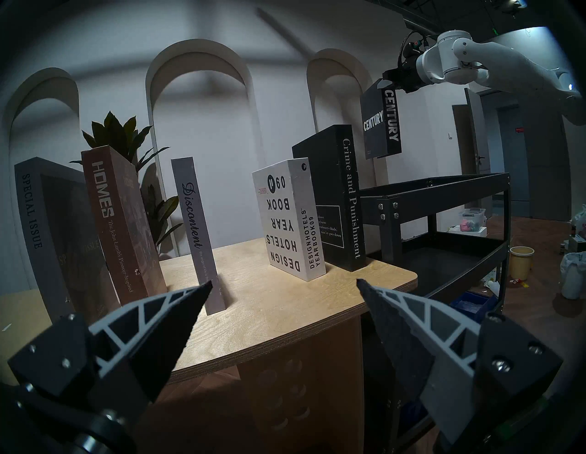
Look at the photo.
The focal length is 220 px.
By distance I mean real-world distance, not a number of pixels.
From the spot at x=214, y=42 to the spot at x=299, y=310 it is 6.7ft.
The distance between the lens and the spot at x=403, y=130 is 7.4ft.
Looking through the camera, the spot at x=160, y=216 is about 4.8ft away.
The depth of the spot at x=299, y=310 is 1.0ft.
